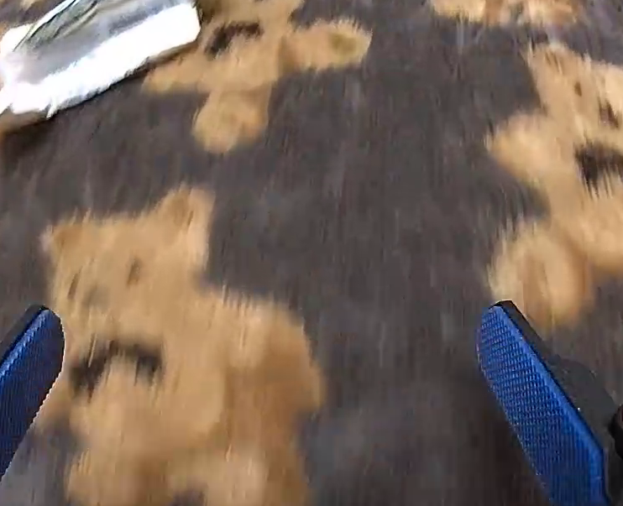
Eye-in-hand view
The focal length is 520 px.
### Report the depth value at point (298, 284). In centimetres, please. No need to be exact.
17 centimetres.

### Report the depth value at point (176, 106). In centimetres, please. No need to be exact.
22 centimetres.

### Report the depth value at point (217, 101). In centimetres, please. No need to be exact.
22 centimetres.

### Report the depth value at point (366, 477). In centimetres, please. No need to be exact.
14 centimetres.

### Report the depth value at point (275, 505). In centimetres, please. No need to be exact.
14 centimetres.

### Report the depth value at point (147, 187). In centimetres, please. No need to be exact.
20 centimetres.

